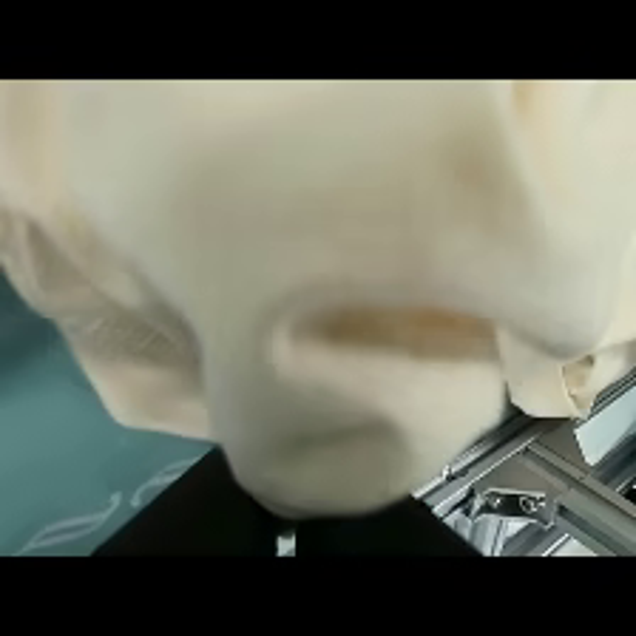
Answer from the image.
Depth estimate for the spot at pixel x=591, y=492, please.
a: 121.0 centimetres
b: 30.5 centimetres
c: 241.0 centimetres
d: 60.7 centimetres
b
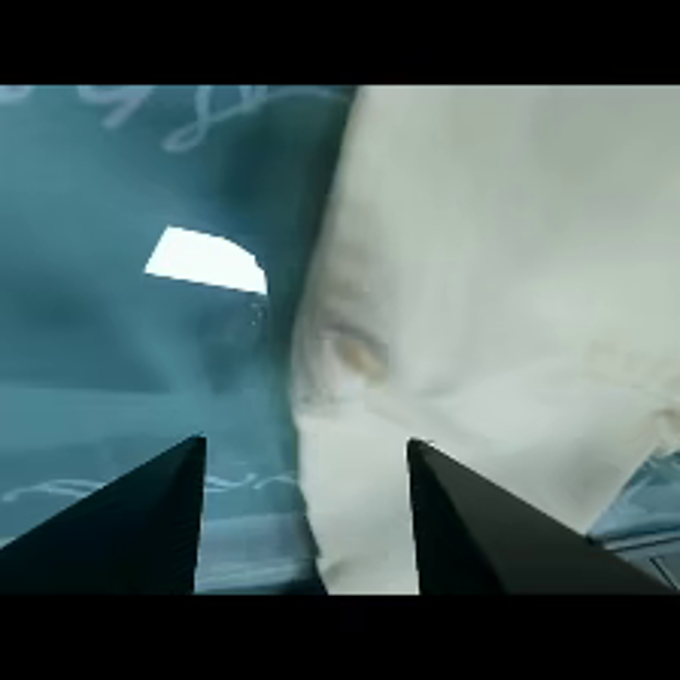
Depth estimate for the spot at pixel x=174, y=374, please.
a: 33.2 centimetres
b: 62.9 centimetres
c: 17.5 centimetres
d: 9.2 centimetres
c
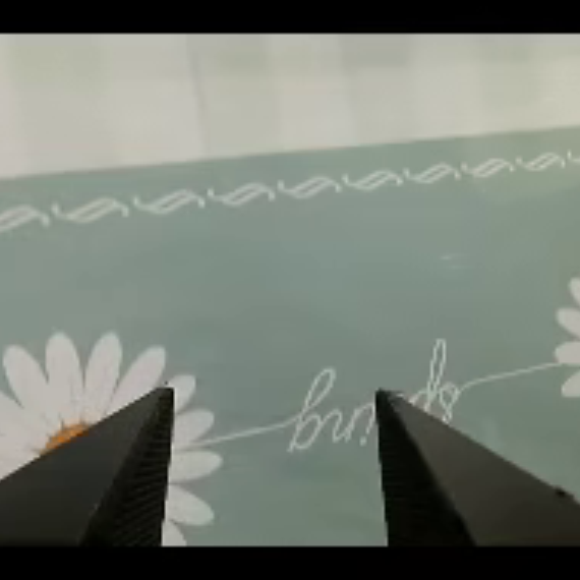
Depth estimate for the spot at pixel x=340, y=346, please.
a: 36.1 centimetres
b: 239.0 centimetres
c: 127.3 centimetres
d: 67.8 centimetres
a
